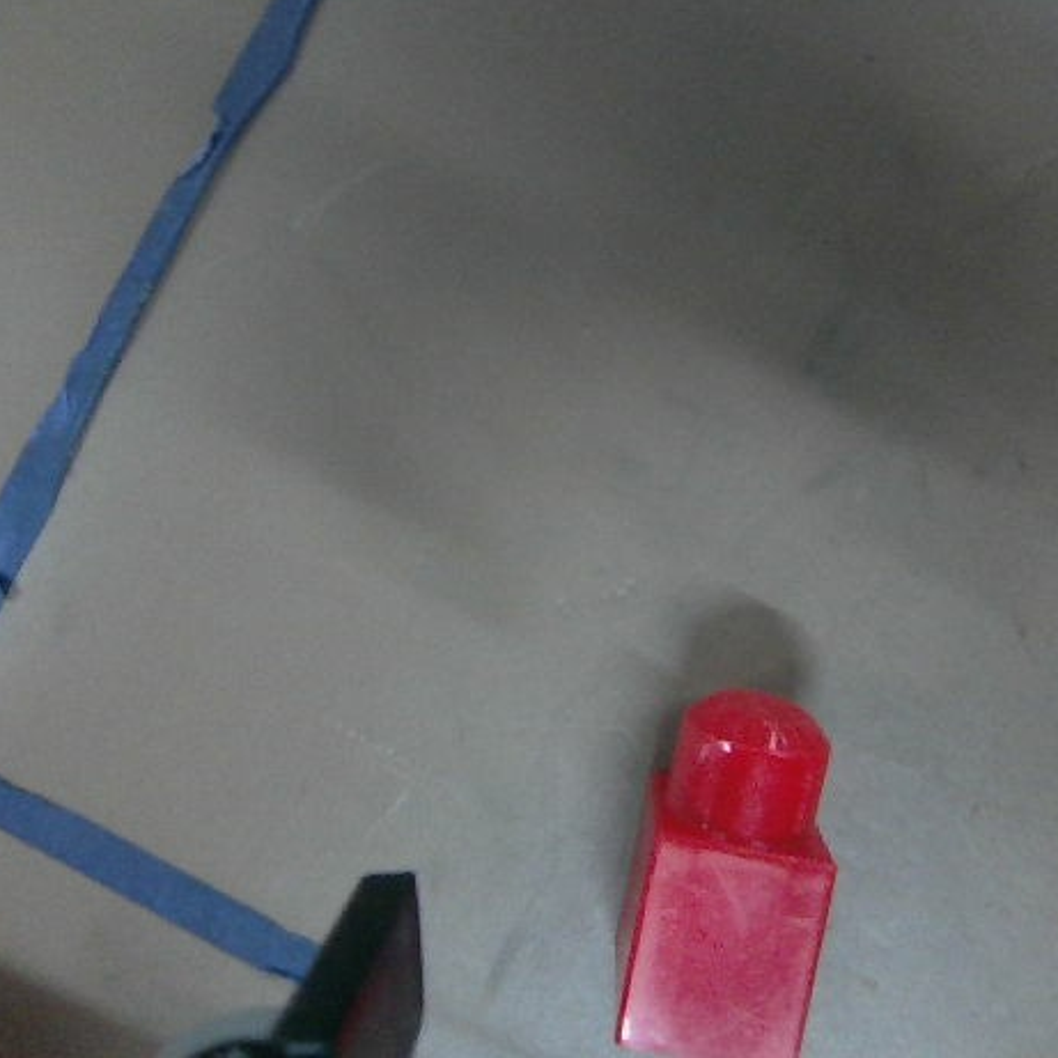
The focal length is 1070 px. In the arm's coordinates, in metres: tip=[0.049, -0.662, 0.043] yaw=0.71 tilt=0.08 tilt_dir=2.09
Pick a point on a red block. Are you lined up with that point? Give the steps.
Red block: pixel (724, 926)
Spot straight below the gripper: (730, 859)
Error right in the image ≈ -0.001 m
Error up in the image ≈ -0.011 m
Image right, in the arm's axes = (cos(yaw), sin(yaw)) = (cos(0.71), sin(0.71)) = (0.758, 0.652)
Image up, in the arm's axes = (-sin(yaw), cos(yaw)) = (-0.652, 0.758)
Move = error right × image right + error up × image up = -0.001 × (0.758, 0.652) + (-0.011) × (-0.652, 0.758) = (0.006, -0.009) m
New position = tip + move = (0.049, -0.662) + (0.006, -0.009) = (0.055, -0.671) m
Distance to move = √(0.006² + (-0.009)²) = 0.011 m
Lined up (within 0.02 m)? 0.011 < 0.02, so yes
